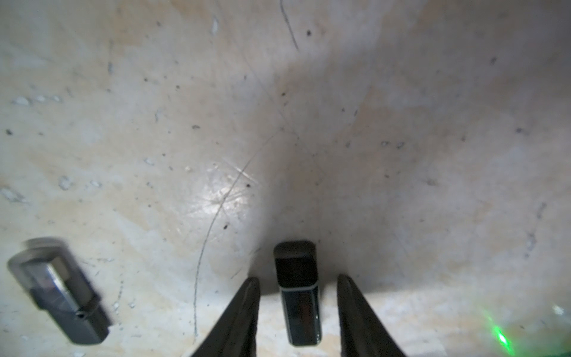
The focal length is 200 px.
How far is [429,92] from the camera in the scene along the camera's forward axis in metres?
0.061

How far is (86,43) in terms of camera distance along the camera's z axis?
0.187 feet

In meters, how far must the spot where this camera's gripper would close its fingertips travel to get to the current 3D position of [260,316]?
0.021

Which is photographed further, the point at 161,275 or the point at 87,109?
the point at 161,275

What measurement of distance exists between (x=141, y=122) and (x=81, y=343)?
11.3cm

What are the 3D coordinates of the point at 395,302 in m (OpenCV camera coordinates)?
(0.050, 0.056, 0.094)

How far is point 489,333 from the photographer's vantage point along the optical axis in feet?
0.334

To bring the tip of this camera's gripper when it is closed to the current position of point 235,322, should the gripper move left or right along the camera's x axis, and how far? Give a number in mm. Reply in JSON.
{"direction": "left", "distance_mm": 19}

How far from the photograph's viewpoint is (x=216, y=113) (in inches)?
2.51

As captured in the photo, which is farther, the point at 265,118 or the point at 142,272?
the point at 142,272

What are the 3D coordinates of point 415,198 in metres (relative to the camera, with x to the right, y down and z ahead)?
(0.047, 0.008, 0.074)

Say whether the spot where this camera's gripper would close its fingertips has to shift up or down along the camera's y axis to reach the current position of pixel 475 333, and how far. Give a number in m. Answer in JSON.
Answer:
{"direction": "down", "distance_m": 0.024}

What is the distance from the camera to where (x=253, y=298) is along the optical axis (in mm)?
83

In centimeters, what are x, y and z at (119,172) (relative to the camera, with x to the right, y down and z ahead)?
(-6.1, -0.1, 7.1)

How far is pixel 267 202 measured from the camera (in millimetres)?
75

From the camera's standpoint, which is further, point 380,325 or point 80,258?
point 80,258

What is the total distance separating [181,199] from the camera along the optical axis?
0.246ft

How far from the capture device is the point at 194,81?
0.060 metres

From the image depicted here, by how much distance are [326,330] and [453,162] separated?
0.093m

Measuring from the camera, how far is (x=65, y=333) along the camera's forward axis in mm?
95

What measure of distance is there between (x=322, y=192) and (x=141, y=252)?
8.0 centimetres

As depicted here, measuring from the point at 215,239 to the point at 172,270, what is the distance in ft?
0.089

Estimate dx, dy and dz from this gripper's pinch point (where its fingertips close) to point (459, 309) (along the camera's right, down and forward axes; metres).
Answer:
(0.081, 0.009, 0.000)

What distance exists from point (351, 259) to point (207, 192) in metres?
0.064

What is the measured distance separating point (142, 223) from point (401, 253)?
106mm
